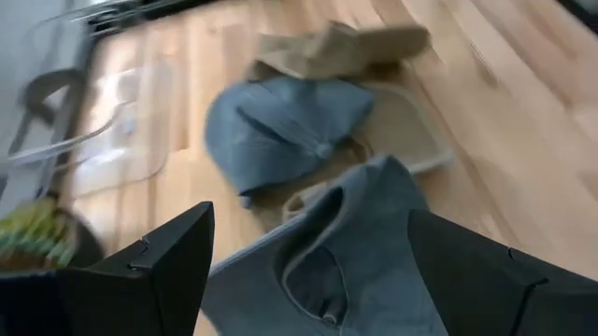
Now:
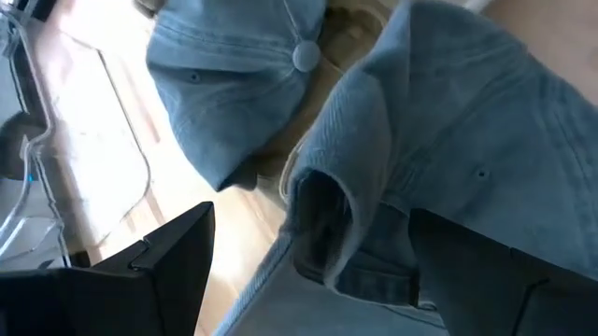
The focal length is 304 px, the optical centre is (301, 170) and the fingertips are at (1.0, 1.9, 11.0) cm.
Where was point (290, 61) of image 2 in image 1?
[315, 148]
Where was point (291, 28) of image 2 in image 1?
[325, 134]
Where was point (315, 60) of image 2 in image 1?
[328, 155]
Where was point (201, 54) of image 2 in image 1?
[271, 119]
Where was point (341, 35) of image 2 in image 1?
[343, 150]
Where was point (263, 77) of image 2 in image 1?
[295, 148]
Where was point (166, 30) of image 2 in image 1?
[260, 97]
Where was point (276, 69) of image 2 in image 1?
[305, 148]
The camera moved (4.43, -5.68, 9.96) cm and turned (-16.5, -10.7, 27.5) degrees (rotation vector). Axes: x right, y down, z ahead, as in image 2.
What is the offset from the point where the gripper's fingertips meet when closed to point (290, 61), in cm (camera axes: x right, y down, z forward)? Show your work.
Same point in image 1: (315, 148)
Lens distortion: small
Without the rotation = (315, 148) rotated by (16.5, 10.7, -27.5) degrees = (339, 38)
Shift in x = 339 - 290 = 49 px
Pixels from centre = 339 - 301 = 38 px
Depth = (focal length * move right - pixels from centre * move ahead) / shift = (304 * 4.43 - 38 * 9.96) / 49 = (1346.72 - 378.48) / 49 = 968.24 / 49 = 19.8 cm
Right of the camera = (x - centre x) * depth / focal length = (290 - 301) * 19.8 / 304 = -0.7 cm
Down from the camera = (y - centre y) * depth / focal length = (61 - 170) * 19.8 / 304 = -7.1 cm
Offset = (right, down, depth) - fingertips = (-0.7, -7.1, 19.8) - (1.0, 1.9, 11.0) = (-1.7, -9.0, 8.8) cm
If I closed now, would that point be between the fingertips? no
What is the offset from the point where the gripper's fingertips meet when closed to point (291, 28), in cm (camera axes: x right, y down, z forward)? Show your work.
Same point in image 1: (325, 134)
Lens distortion: small
Without the rotation = (325, 134) rotated by (16.5, 10.7, -27.5) degrees = (342, 18)
Shift in x = 342 - 291 = 51 px
Pixels from centre = 342 - 301 = 41 px
Depth = (focal length * move right - pixels from centre * move ahead) / shift = (304 * 4.43 - 41 * 9.96) / 51 = (1346.72 - 408.36) / 51 = 938.36 / 51 = 18.4 cm
Right of the camera = (x - centre x) * depth / focal length = (291 - 301) * 18.4 / 304 = -0.6 cm
Down from the camera = (y - centre y) * depth / focal length = (28 - 170) * 18.4 / 304 = -8.6 cm
Offset = (right, down, depth) - fingertips = (-0.6, -8.6, 18.4) - (1.0, 1.9, 11.0) = (-1.6, -10.5, 7.4) cm
If I closed now, would that point be between the fingertips? no
